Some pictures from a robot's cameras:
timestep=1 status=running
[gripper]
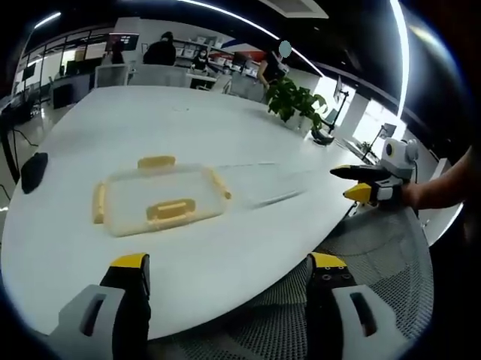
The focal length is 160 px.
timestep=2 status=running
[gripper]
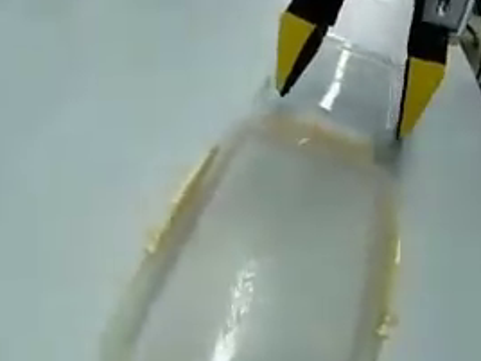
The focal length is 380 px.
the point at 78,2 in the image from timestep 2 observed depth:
0.425 m
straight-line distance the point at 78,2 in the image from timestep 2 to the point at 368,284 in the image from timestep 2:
0.465 m
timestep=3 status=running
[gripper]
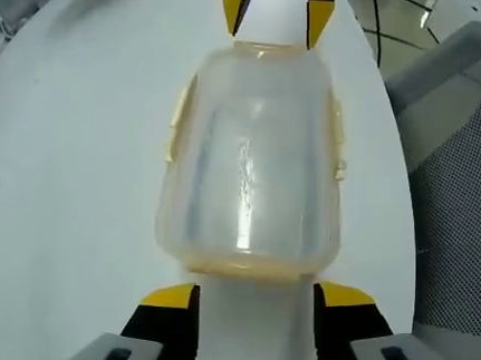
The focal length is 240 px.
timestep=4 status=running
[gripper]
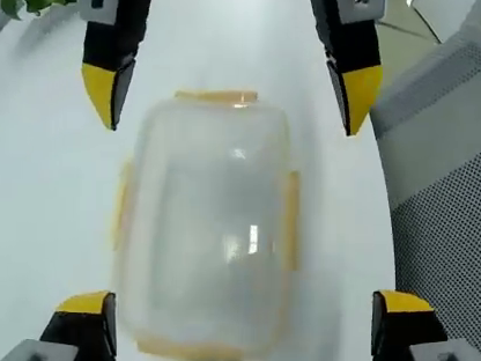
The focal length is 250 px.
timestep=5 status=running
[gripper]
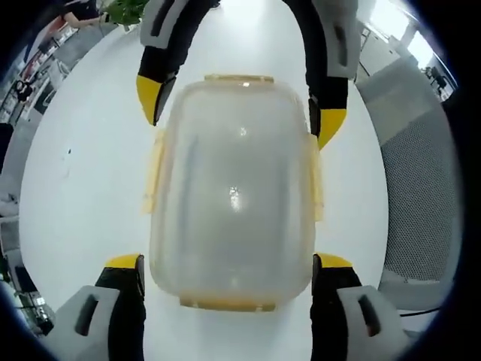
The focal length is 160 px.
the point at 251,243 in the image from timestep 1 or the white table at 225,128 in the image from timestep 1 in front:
the point at 251,243 in the image from timestep 1
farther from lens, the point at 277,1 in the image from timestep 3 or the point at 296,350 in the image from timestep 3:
the point at 277,1 in the image from timestep 3
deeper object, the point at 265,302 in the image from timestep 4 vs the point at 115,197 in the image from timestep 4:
the point at 115,197 in the image from timestep 4
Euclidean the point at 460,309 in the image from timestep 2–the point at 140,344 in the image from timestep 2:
0.167 m
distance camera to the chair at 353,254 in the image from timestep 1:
0.191 m
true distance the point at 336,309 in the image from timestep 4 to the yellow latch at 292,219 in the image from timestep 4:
0.094 m
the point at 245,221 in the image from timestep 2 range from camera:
0.199 m
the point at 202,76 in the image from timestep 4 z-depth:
0.280 m
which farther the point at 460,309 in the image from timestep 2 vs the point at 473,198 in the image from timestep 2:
the point at 473,198 in the image from timestep 2
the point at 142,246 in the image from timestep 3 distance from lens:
0.203 m
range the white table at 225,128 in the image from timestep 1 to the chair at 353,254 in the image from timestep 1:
0.489 m
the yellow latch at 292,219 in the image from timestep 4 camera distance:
0.217 m
